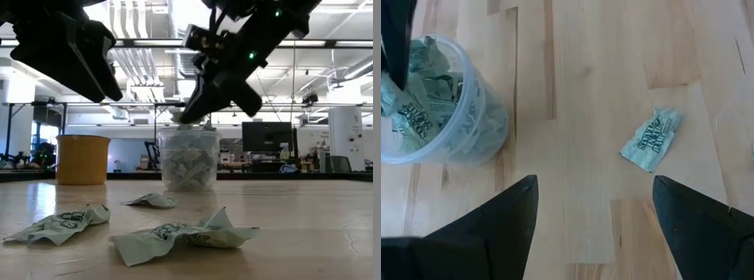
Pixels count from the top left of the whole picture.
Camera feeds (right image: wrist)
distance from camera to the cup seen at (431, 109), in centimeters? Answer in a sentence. I'd say 19.7 cm.
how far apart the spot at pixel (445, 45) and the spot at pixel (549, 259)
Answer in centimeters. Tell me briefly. 19.0 cm or so.
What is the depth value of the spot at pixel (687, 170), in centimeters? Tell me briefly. Close to 19.4 cm.
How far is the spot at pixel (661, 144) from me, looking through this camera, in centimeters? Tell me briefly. Close to 20.2 cm.
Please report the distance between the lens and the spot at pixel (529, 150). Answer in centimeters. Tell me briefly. 24.3 cm from the camera.
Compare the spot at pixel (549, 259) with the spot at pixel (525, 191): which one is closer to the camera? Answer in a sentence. It looks like the spot at pixel (525, 191) is nearer.
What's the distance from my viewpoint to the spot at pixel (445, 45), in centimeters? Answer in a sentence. That's 19.6 cm.
